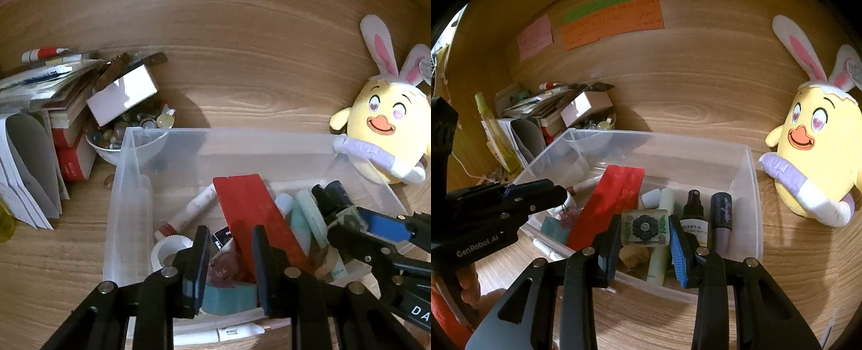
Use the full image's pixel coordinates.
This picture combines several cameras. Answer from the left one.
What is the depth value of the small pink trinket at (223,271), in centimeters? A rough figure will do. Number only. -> 14
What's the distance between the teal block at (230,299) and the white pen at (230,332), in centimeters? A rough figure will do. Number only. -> 4
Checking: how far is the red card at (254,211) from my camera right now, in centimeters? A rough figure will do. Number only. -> 19
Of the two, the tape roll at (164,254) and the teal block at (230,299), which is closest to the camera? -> teal block
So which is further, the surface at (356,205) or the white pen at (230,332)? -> surface at (356,205)
